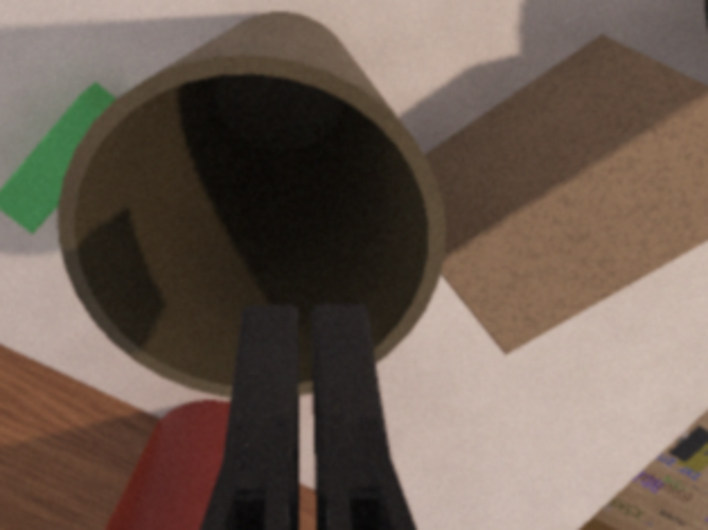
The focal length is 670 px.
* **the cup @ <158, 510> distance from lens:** 214 mm
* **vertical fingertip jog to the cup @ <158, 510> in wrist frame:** down 122 mm
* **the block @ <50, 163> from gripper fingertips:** 147 mm
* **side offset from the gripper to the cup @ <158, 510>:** left 46 mm
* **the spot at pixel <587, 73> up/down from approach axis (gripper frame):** up 11 mm
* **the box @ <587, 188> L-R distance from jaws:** right 68 mm
